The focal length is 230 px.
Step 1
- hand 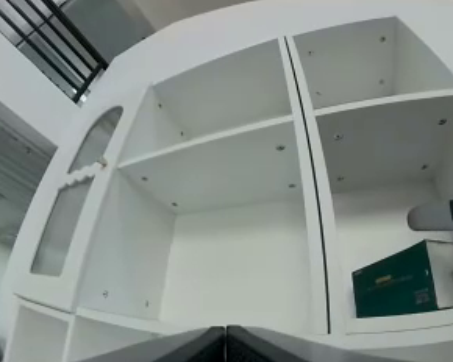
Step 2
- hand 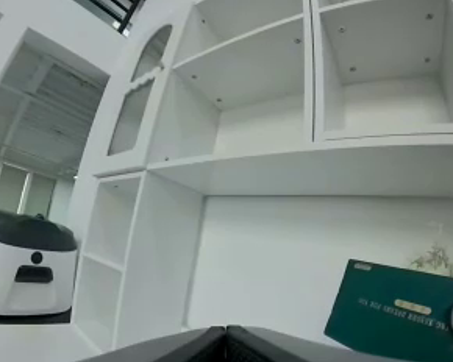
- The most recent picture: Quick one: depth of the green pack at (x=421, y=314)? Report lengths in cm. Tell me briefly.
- Around 14.0 centimetres.
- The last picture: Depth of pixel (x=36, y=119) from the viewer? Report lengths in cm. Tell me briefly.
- 294.0 centimetres or so.
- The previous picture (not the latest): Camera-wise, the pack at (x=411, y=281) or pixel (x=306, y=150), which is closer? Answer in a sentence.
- That's the pack at (x=411, y=281).
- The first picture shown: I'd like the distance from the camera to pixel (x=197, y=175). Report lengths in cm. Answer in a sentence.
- That's 50.8 centimetres.
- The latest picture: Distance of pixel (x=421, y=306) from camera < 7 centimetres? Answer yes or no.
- no
